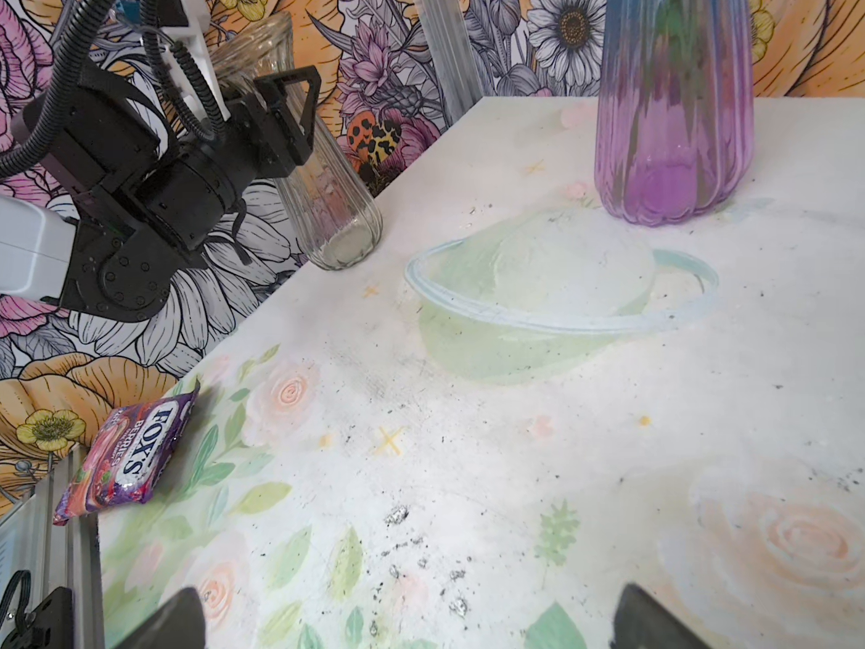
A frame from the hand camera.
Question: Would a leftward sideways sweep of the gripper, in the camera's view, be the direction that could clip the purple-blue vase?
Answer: No.

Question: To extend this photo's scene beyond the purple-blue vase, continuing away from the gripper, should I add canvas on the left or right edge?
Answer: Right.

